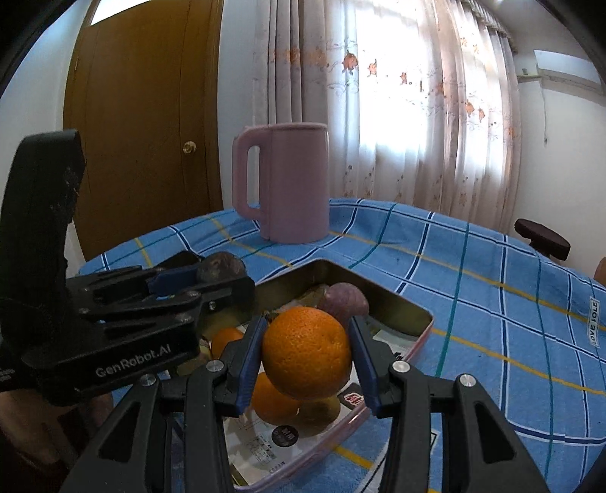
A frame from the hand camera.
- estimated depth of the spot at (262,107): 77.0 cm
- the spot at (124,313) distance from lens: 7.9 cm
- the spot at (303,233) z distance from camera: 41.3 cm
- closer one (the spot at (283,182), the spot at (258,401)): the spot at (258,401)
